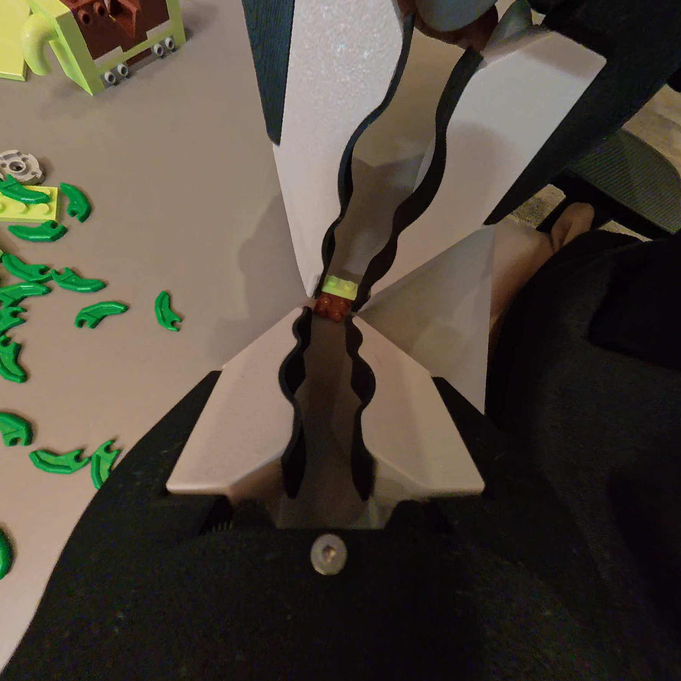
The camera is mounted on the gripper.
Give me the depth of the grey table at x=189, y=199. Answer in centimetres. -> 15.3
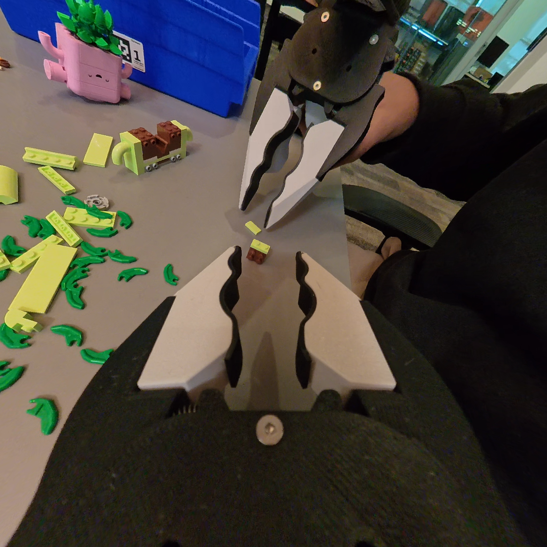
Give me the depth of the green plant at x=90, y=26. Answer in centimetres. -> 21.7
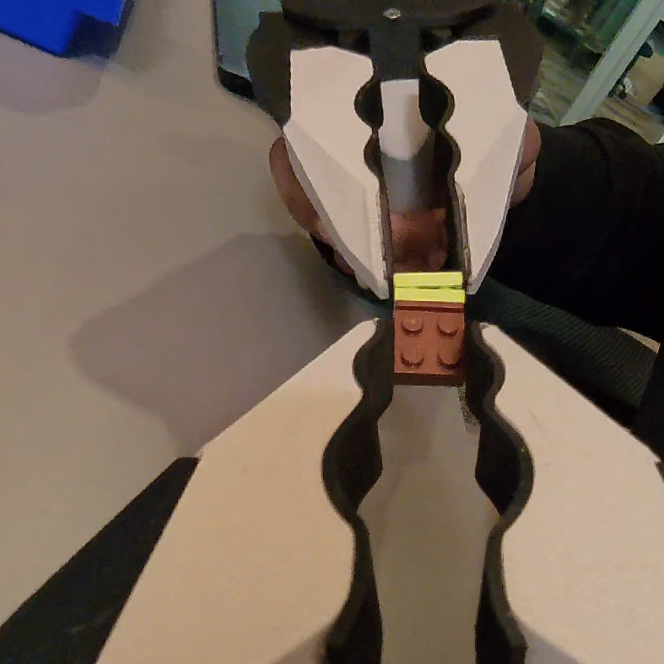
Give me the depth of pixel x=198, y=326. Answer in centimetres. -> 25.4
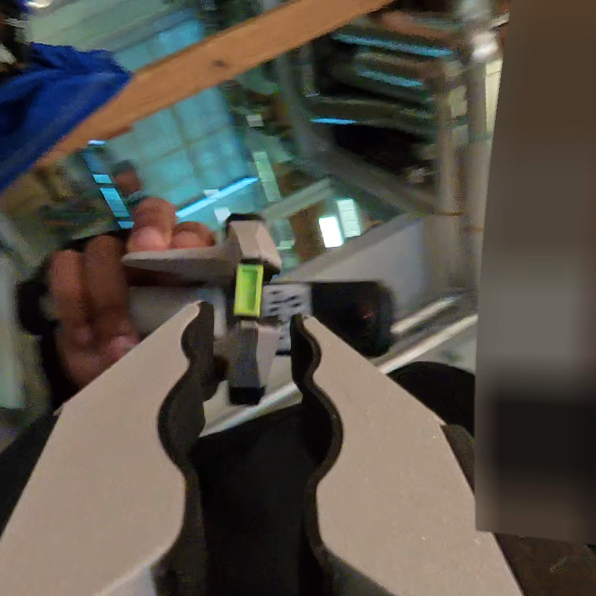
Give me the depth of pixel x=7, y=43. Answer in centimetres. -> 137.7
